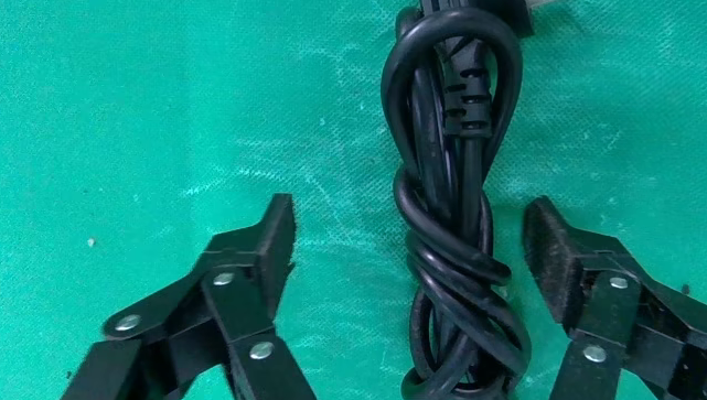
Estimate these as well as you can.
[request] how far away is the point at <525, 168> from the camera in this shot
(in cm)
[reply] 15.8 centimeters
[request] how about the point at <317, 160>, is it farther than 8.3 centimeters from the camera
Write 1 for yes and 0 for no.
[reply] 1
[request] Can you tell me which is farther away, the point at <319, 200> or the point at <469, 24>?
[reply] The point at <319, 200>
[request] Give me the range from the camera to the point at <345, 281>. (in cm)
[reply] 18.1 centimeters
